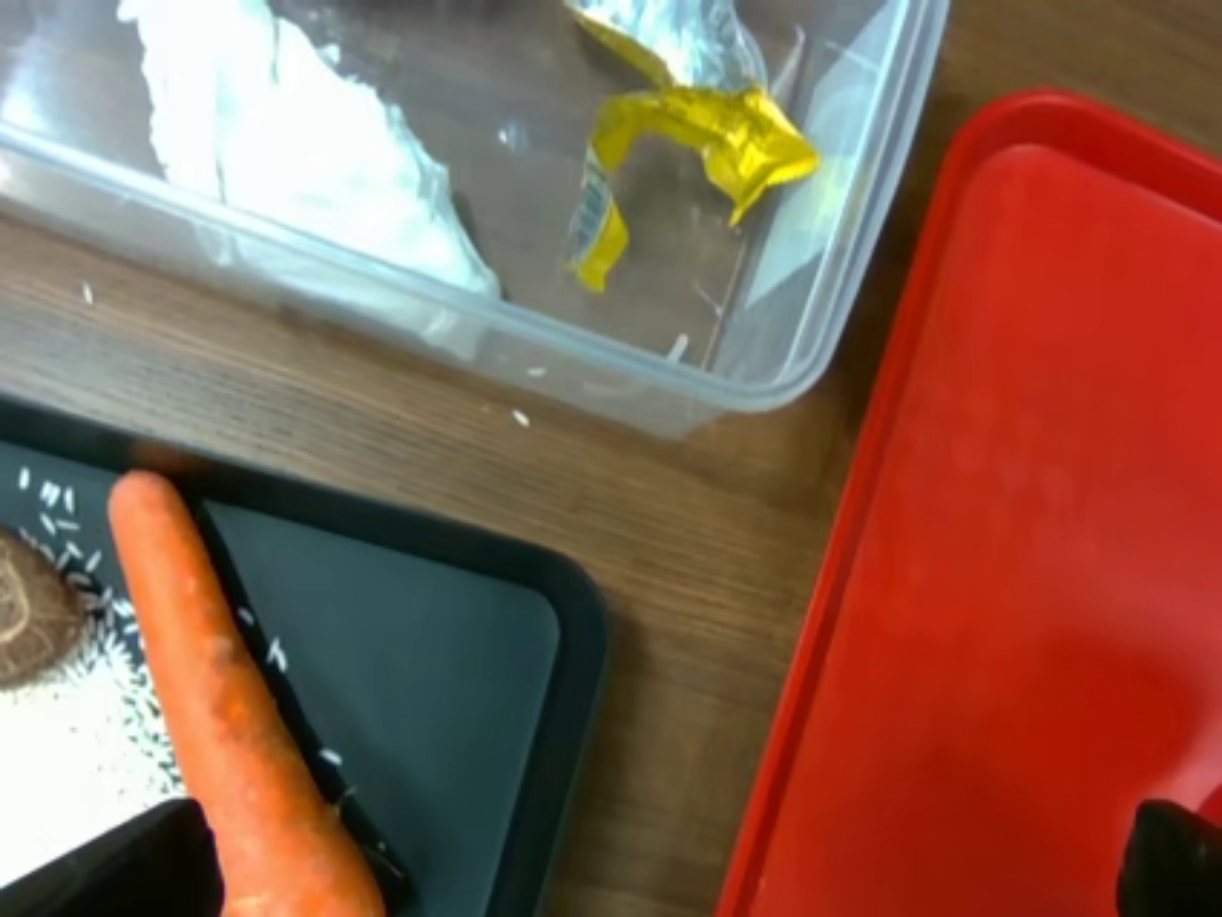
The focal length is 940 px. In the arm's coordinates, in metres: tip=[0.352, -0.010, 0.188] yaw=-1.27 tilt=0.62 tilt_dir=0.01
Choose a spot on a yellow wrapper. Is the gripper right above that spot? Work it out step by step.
Yellow wrapper: at (740, 142)
Spot straight below the gripper: (547, 713)
Gap right in the image ≈ 0.051 m
Gap up in the image ≈ 0.172 m
Image right, in the arm's axes = (cos(yaw), sin(yaw)) = (cos(-1.27), sin(-1.27)) = (0.296, -0.955)
Image up, in the arm's axes = (-sin(yaw), cos(yaw)) = (0.955, 0.296)
Move = gap right · image right + gap up · image up = 0.051 · (0.296, -0.955) + 0.172 · (0.955, 0.296) = (0.179, 0.002) m
Goal = tip + move = (0.352, -0.010) + (0.179, 0.002) = (0.531, -0.008) m
Distance to move = √(0.179² + 0.002²) = 0.179 m
Lined up (within 0.02 m)? 0.179 ≥ 0.02, so no
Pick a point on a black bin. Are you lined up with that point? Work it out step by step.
Black bin: at (475, 691)
Spot straight below the gripper: (547, 713)
Gap right in the image ≈ -0.022 m
Gap up in the image ≈ 0.007 m
Image right, in the arm's axes = (cos(yaw), sin(yaw)) = (cos(-1.27), sin(-1.27)) = (0.296, -0.955)
Image up, in the arm's axes = (-sin(yaw), cos(yaw)) = (0.955, 0.296)
Move = gap right · image right + gap up · image up = -0.022 · (0.296, -0.955) + 0.007 · (0.955, 0.296) = (0.000, 0.023) m
Goal = tip + move = (0.352, -0.010) + (0.000, 0.023) = (0.352, 0.013) m
Distance to move = √(0.000² + 0.023²) = 0.023 m
Lined up (within 0.02 m)? 0.023 ≥ 0.02, so no
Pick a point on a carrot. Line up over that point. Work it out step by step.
Carrot: at (248, 777)
Spot straight below the gripper: (547, 713)
Gap right in the image ≈ -0.079 m
Gap up in the image ≈ -0.014 m
Image right, in the arm's axes = (cos(yaw), sin(yaw)) = (cos(-1.27), sin(-1.27)) = (0.296, -0.955)
Image up, in the arm's axes = (-sin(yaw), cos(yaw)) = (0.955, 0.296)
Move = gap right · image right + gap up · image up = -0.079 · (0.296, -0.955) + (-0.014) · (0.955, 0.296) = (-0.037, 0.071) m
Goal = tip + move = (0.352, -0.010) + (-0.037, 0.071) = (0.315, 0.061) m
Distance to move = √((-0.037)² + 0.071²) = 0.080 m
Lined up before moving (within 0.02 m)? 0.080 ≥ 0.02, so no
